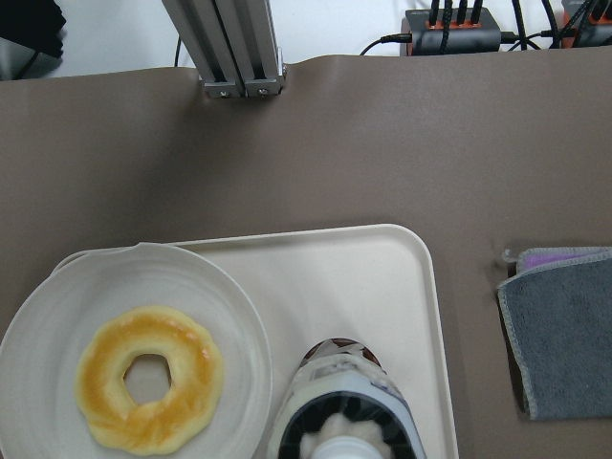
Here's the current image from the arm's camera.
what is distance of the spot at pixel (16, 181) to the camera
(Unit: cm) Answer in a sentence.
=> In camera coordinates, the spot at pixel (16, 181) has a depth of 38 cm.
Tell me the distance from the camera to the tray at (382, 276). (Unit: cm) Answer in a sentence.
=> The tray at (382, 276) sits 35 cm from the camera.
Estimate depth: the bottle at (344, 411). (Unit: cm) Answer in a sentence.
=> Seen from the camera, the bottle at (344, 411) lies at a depth of 19 cm.
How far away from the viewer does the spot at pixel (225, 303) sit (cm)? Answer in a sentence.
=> The spot at pixel (225, 303) appears at a camera distance of 34 cm.
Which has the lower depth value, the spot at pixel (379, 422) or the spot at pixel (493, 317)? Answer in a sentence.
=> In the comparison between the spot at pixel (379, 422) and the spot at pixel (493, 317), the closer to the camera is the spot at pixel (379, 422).
